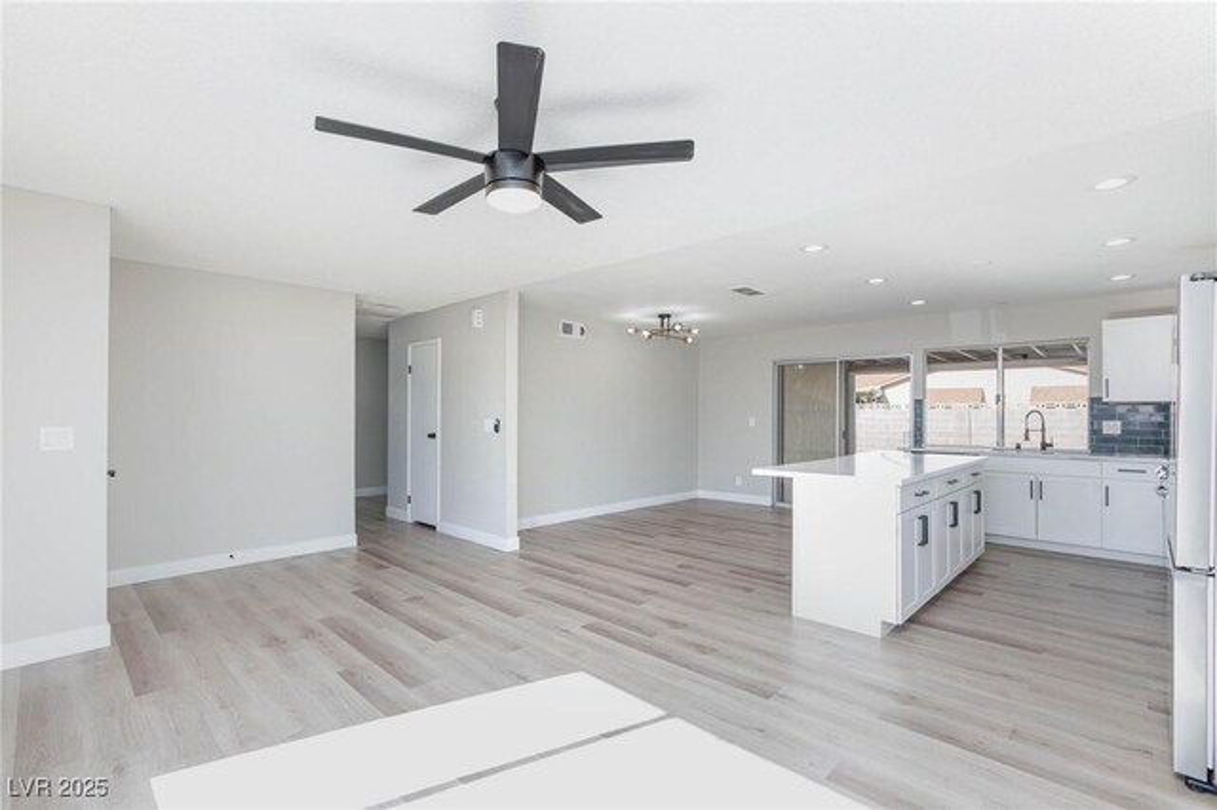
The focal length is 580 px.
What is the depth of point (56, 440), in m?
3.004
